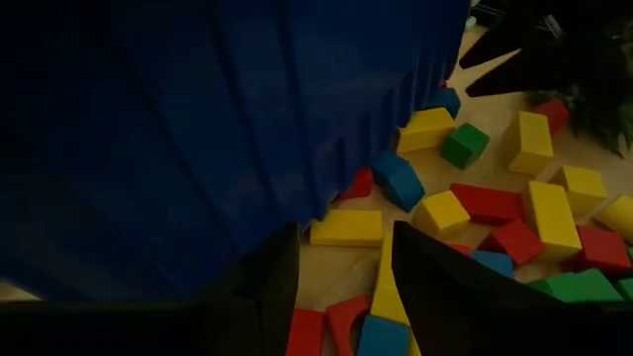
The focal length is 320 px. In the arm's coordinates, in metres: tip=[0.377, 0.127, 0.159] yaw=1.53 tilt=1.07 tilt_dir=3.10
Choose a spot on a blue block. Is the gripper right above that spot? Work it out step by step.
Blue block: pixel (497, 261)
Going straight down, the gripper lands at: (332, 342)
Error right in the image ≈ 0.125 m
Error up in the image ≈ 0.053 m
Image right, in the arm's axes = (cos(yaw), sin(yaw)) = (cos(1.53), sin(1.53)) = (0.041, 0.999)
Image up, in the arm's axes = (-sin(yaw), cos(yaw)) = (-0.999, 0.041)
Move = error right × image right + error up × image up = 0.125 × (0.041, 0.999) + 0.053 × (-0.999, 0.041) = (-0.048, 0.127) m
Target = tip + move = (0.377, 0.127) + (-0.048, 0.127) = (0.329, 0.254) m
Length of the move = √((-0.048)² + 0.127²) = 0.136 m
Lined up (within 0.02 m)? 0.136 ≥ 0.02, so no
